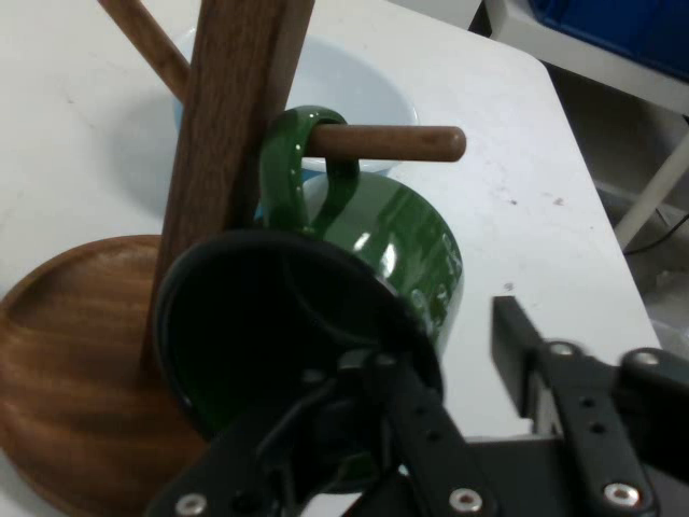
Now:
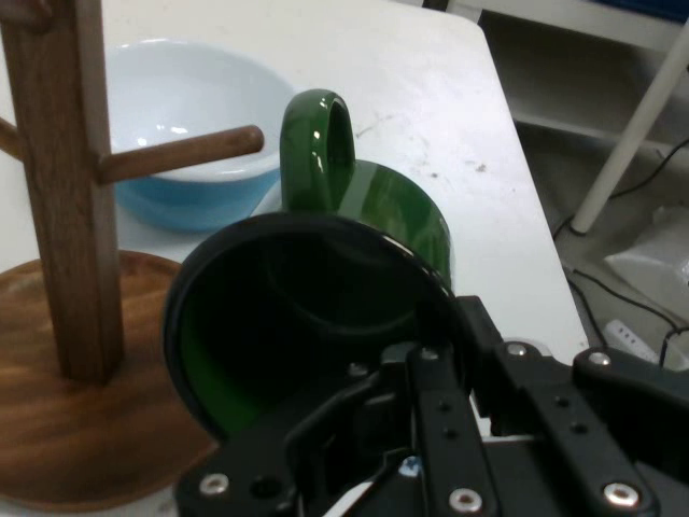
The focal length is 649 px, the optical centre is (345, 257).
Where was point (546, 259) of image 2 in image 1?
[631, 302]
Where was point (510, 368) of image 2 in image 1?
on the gripper
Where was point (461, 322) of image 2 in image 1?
moved
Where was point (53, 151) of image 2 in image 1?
[223, 97]
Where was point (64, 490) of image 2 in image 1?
[149, 495]
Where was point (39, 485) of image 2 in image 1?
[121, 486]
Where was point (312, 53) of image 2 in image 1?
[385, 64]
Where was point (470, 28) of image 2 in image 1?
[535, 64]
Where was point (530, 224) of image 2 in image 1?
[611, 265]
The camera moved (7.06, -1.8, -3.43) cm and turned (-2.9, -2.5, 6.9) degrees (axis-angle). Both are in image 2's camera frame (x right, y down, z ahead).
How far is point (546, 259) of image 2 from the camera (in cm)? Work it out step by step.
In image 1: (631, 302)
Lens distortion: small
Without the rotation = (631, 302) rotated by (2.9, 2.5, -6.9) degrees = (667, 233)
Disparity in x = 667 − 546 = 121 px
Pixels from centre = 667 − 345 = 322 px
Depth = (focal length × move right − pixels from centre × move ahead) / disparity = (649 × 7.06 − 322 × (-3.43)) / 121 = (4581.94 − (-1104.46)) / 121 = 5686.4 / 121 = 47.0 cm
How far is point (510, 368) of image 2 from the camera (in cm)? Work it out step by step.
In image 1: it moves with the camera, so can't triangulate
Estimated depth ≈ 14.2 cm
